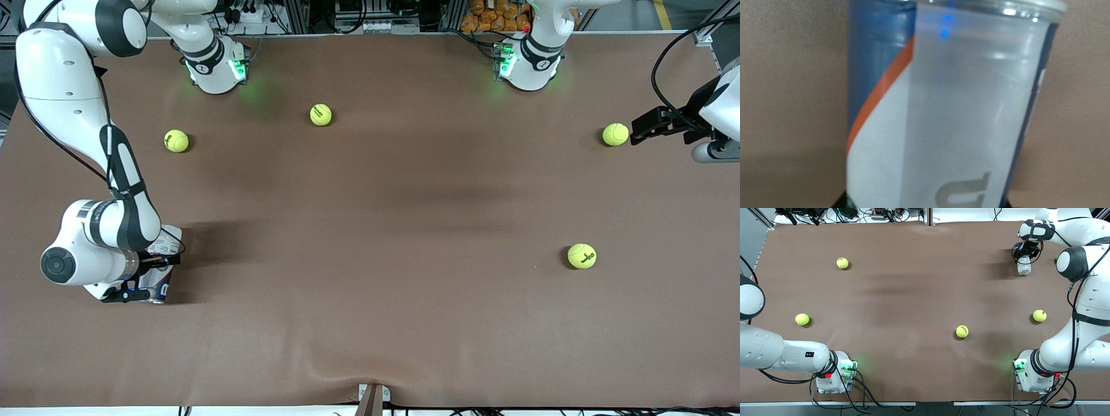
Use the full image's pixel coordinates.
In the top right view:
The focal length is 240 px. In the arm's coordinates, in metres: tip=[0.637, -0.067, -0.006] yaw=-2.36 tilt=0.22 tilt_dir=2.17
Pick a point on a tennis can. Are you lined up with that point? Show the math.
Tennis can: at (945, 118)
Where the gripper would land: (925, 188)
Gap right in the picture: about 0.015 m
Gap up in the picture: about 0.072 m
Picture right, in the arm's axes = (cos(yaw), sin(yaw)) = (cos(-2.36), sin(-2.36)) = (-0.710, -0.704)
Picture up, in the arm's axes = (-sin(yaw), cos(yaw)) = (0.704, -0.710)
Move = gap right * picture right + gap up * picture up = 0.015 * (-0.710, -0.704) + 0.072 * (0.704, -0.710) = (0.040, -0.062) m
New position = tip + move = (0.637, -0.067) + (0.040, -0.062) = (0.677, -0.129) m
Distance to move = sqrt(0.040^2 + (-0.062)^2) = 0.074 m
Lined up (within 0.02 m)? 0.074 >= 0.02, so no
